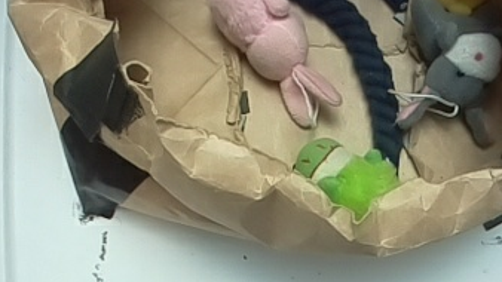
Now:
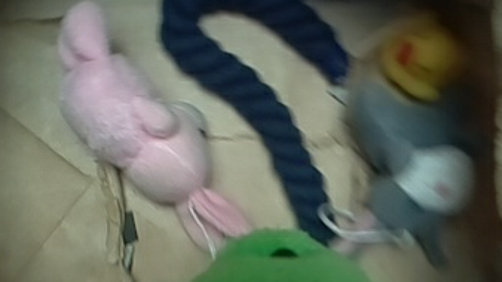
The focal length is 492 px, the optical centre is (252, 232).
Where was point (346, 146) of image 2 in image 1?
[407, 53]
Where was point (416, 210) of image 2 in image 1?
[460, 75]
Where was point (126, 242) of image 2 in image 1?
[241, 112]
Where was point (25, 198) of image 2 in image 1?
[171, 78]
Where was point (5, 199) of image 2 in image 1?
[156, 78]
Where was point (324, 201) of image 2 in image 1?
[392, 87]
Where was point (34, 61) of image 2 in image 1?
out of view
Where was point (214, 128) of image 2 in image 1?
[309, 37]
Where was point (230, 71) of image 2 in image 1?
out of view
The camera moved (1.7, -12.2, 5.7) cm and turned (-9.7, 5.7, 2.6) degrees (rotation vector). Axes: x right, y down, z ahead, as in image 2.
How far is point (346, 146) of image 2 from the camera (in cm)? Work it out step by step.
Match in image 1: (407, 53)
Lens distortion: small
Without the rotation = (407, 53) rotated by (9.7, -5.7, -2.6) degrees = (354, -49)
Parallax in y = -49 - 146 = -195 px
Pixels from centre = -49 - 232 = -281 px
Depth = (focal length × move down - pixels from centre × move ahead) / parallax = (492 × (-12.2) - (-281) × 5.7) / (-195) = (-6002.4 - (-1601.7)) / (-195) = -4400.7 / (-195) = 22.6 cm
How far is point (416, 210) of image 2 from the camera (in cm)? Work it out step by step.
Match in image 1: (460, 75)
Lens distortion: small
Without the rotation = (460, 75) rotated by (9.7, -5.7, -2.6) degrees = (408, -24)
Parallax in y = -24 - 210 = -234 px
Pixels from centre = -24 - 232 = -256 px
Depth = (focal length × move down - pixels from centre × move ahead) / parallax = (492 × (-12.2) - (-256) × 5.7) / (-234) = (-6002.4 - (-1459.2)) / (-234) = -4543.2 / (-234) = 19.4 cm
